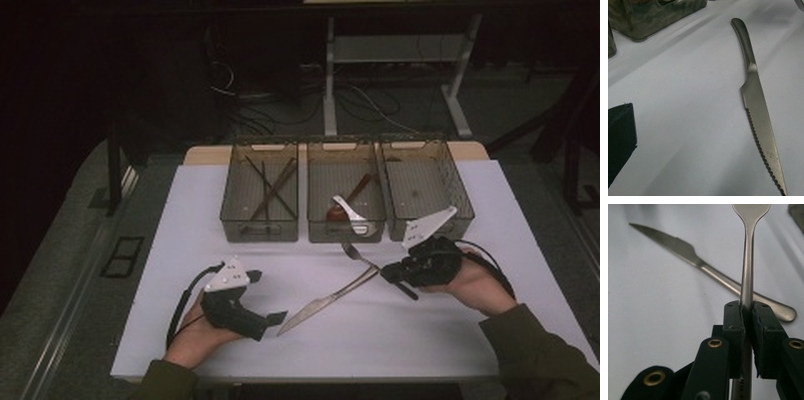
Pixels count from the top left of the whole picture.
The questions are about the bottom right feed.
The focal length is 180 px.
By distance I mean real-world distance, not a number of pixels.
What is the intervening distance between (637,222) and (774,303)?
0.204m

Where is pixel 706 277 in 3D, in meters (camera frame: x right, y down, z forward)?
(0.001, -0.027, 0.193)

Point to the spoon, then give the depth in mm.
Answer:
[748, 265], 100 mm

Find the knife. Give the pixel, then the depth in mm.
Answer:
(710, 272), 190 mm

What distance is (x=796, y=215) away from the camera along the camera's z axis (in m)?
0.195

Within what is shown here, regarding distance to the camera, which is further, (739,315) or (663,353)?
(663,353)

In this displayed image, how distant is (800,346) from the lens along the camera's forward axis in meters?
0.064

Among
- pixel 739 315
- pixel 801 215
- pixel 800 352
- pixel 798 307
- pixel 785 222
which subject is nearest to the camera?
pixel 800 352

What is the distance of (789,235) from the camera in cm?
19.7

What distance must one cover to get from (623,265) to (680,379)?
0.626 ft

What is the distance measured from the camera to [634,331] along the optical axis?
0.183m

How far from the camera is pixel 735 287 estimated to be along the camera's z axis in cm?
17.8

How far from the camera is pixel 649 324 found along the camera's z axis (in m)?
0.183

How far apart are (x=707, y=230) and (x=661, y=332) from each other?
13.3cm

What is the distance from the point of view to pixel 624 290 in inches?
8.06

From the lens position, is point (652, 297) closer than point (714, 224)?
Yes

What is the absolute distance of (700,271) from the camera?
0.643 ft

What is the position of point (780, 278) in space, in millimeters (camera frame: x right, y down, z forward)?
(78, -24, 178)

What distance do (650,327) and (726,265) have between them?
0.101 meters
